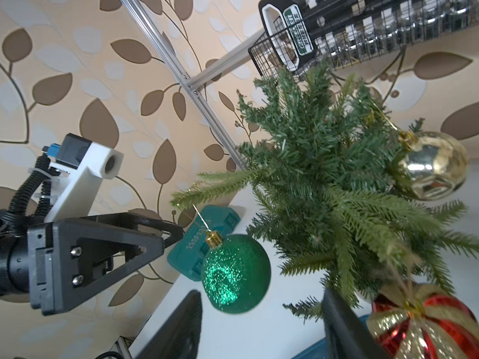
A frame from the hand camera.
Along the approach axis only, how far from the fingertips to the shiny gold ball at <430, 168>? 9.5 cm
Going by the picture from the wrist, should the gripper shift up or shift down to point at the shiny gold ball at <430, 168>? Up
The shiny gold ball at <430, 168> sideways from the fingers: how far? 13.8 cm right
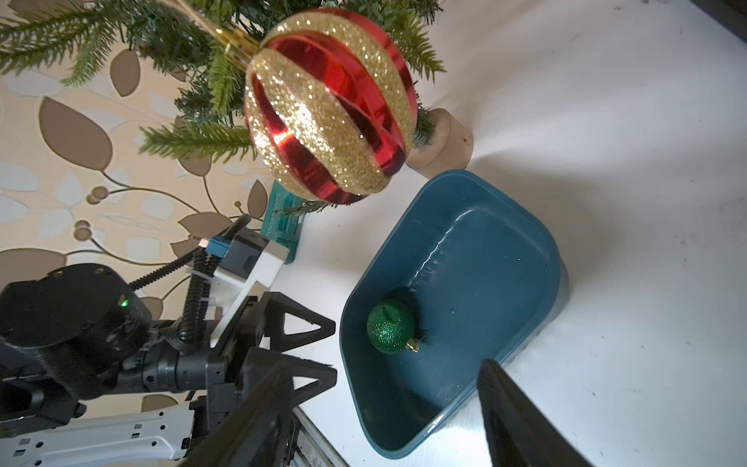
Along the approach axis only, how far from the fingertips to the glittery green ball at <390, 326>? 16.4 cm
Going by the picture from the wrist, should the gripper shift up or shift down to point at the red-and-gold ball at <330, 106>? Up
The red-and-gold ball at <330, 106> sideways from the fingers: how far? 1.7 cm left
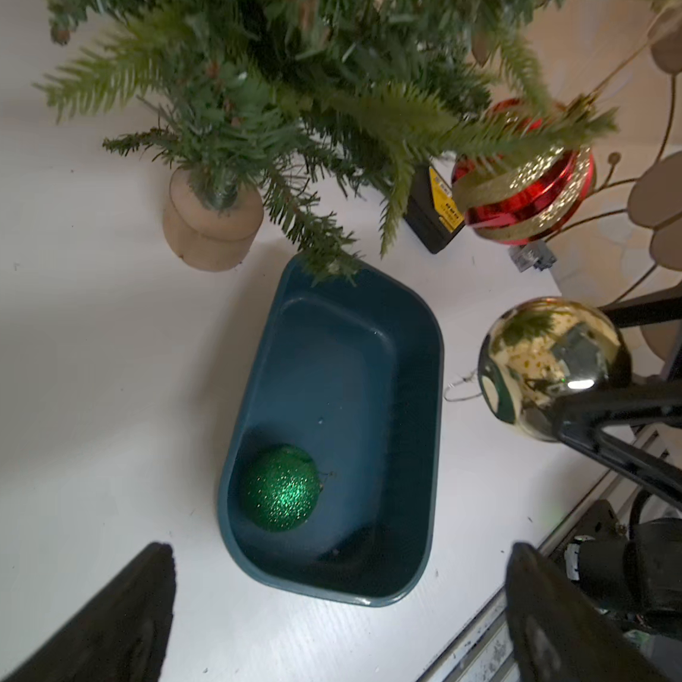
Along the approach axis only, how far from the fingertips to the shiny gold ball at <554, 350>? 8.1 cm
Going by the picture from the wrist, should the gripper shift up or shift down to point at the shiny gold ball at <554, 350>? Up
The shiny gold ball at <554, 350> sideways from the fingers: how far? 8.7 cm right
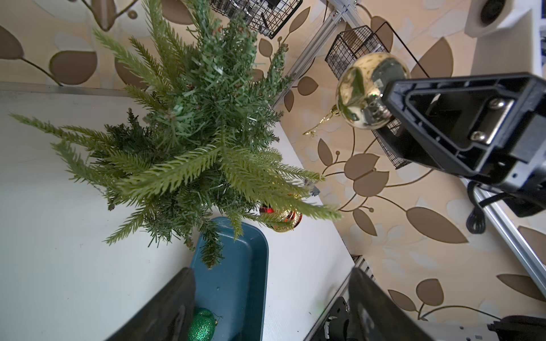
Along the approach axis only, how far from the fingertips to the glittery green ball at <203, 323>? 11.7 cm
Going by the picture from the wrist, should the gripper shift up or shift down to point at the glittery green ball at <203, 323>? Down
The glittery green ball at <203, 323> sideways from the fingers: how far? 11.8 cm left
